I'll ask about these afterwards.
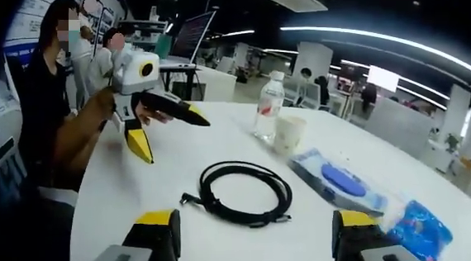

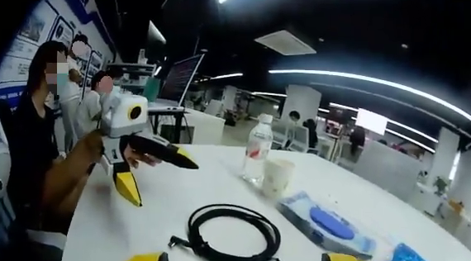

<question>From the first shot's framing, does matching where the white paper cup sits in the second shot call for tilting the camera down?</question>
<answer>no</answer>
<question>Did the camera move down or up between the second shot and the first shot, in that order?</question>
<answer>down</answer>
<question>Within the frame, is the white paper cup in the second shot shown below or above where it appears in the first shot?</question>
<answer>below</answer>
